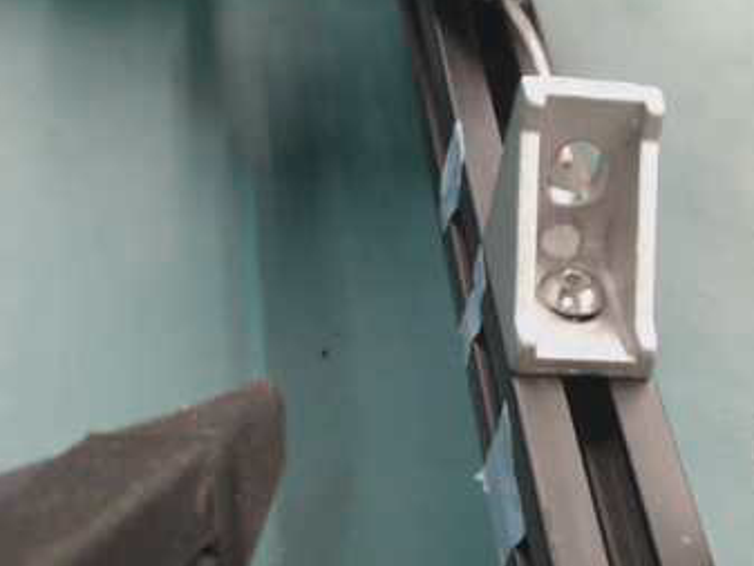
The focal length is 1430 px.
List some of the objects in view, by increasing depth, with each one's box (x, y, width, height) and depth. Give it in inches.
- metal screw: [539, 266, 65, 54], 7.6 in
- silver metal corner bracket: [483, 76, 182, 302], 7.8 in
- blue tape piece: [459, 248, 29, 114], 8.3 in
- blue tape piece: [439, 121, 26, 109], 8.9 in

